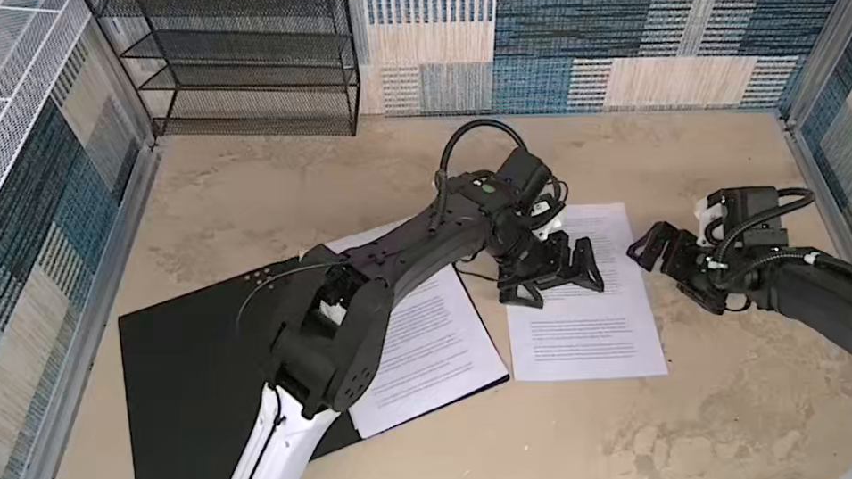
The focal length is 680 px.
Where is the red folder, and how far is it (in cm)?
(188, 352), 73.1 cm
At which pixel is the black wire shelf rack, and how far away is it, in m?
(218, 34), 1.123 m
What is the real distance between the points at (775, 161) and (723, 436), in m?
0.516
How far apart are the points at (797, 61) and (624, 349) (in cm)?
62.6
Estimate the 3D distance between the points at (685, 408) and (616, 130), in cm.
50.8
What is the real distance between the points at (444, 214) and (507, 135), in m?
0.275
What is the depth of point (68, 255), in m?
1.020
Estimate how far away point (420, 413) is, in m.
0.893
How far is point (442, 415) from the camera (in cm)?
88.8
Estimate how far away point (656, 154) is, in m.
1.188
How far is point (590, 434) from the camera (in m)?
0.878
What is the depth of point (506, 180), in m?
0.820
